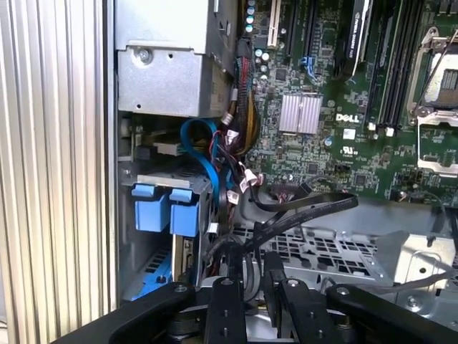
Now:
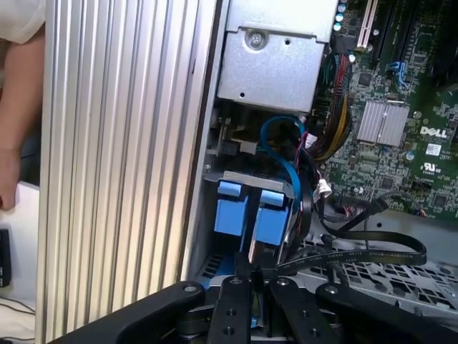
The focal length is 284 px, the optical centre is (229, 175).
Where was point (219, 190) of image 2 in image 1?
[133, 193]
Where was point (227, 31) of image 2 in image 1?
[117, 50]
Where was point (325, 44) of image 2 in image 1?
[202, 55]
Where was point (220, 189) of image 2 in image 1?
[134, 192]
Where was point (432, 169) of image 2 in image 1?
[350, 152]
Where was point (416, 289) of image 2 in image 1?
[339, 261]
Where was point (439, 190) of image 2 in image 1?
[359, 170]
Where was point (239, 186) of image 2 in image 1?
[152, 187]
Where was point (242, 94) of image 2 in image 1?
[138, 106]
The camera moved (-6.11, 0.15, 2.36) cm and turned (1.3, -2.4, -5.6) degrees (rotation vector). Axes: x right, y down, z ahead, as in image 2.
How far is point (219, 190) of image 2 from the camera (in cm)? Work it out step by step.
Match in image 1: (133, 193)
Lens distortion: small
With the camera's turn undone = (133, 193) rotated by (-1.3, 2.4, 5.6) degrees = (144, 190)
Parallax in x = 144 - 219 = -75 px
Pixels from centre = 144 - 229 = -85 px
Depth = (focal length * move right - pixels from centre * move ahead) / parallax = (284 * (-6.11) - (-85) * 2.36) / (-75) = (-1735.24 - (-200.6)) / (-75) = -1534.64 / (-75) = 20.5 cm
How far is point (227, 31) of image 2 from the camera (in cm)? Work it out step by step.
Match in image 1: (117, 50)
Lens distortion: small
With the camera's turn undone = (117, 50) rotated by (-1.3, 2.4, 5.6) degrees = (144, 50)
Parallax in x = 144 - 227 = -83 px
Pixels from centre = 144 - 229 = -85 px
Depth = (focal length * move right - pixels from centre * move ahead) / parallax = (284 * (-6.11) - (-85) * 2.36) / (-83) = (-1735.24 - (-200.6)) / (-83) = -1534.64 / (-83) = 18.5 cm
